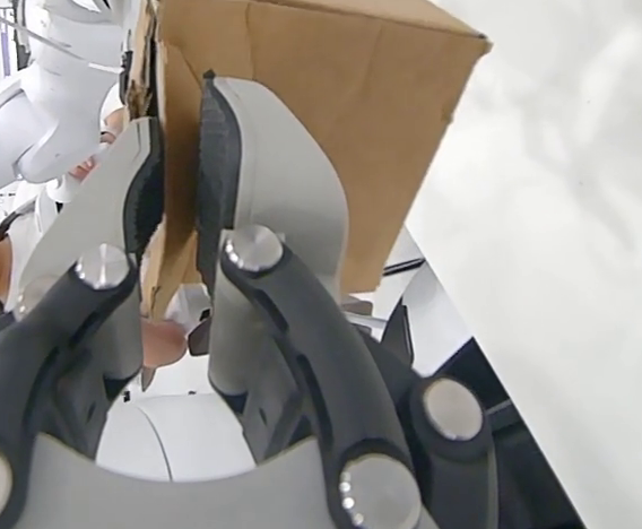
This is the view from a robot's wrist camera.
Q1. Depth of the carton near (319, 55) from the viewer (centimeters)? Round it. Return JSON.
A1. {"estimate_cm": 13}

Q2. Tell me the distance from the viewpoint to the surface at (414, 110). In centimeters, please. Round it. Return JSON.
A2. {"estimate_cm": 14}

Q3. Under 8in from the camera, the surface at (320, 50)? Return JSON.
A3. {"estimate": true}

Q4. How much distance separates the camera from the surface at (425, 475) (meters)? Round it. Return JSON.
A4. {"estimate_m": 0.08}

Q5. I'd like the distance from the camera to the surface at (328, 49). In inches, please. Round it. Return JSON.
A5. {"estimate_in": 5}

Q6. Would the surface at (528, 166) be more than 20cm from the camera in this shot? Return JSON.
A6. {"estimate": true}

